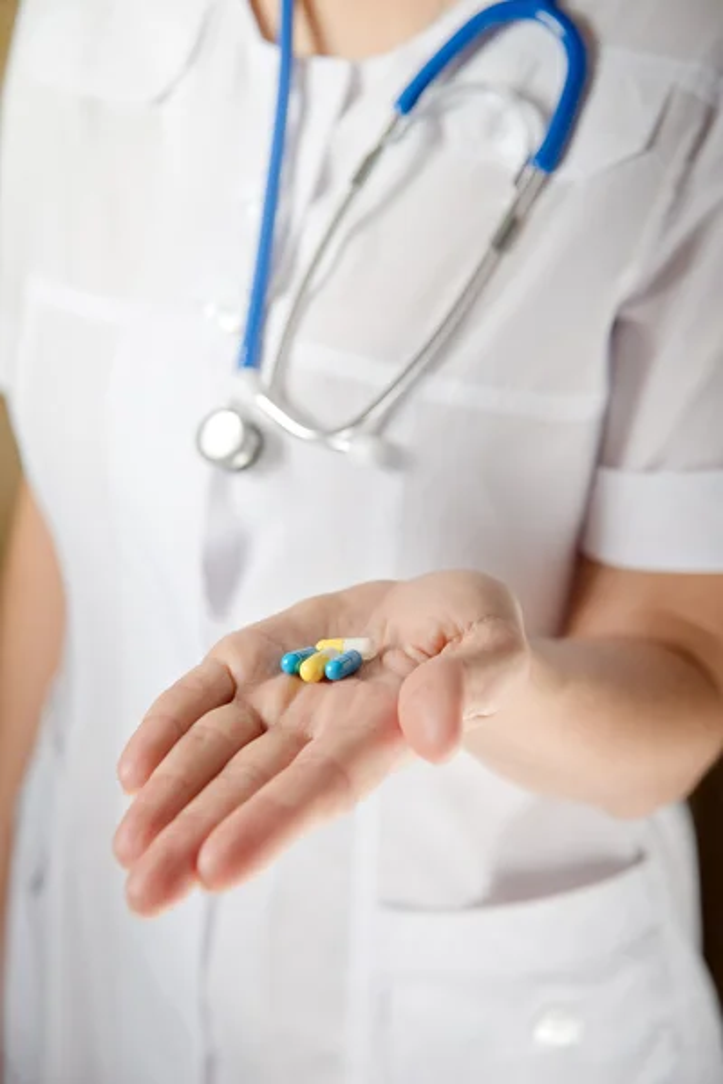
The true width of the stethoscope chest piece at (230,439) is 4 centimetres.
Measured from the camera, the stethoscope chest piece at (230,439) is 106 centimetres away.
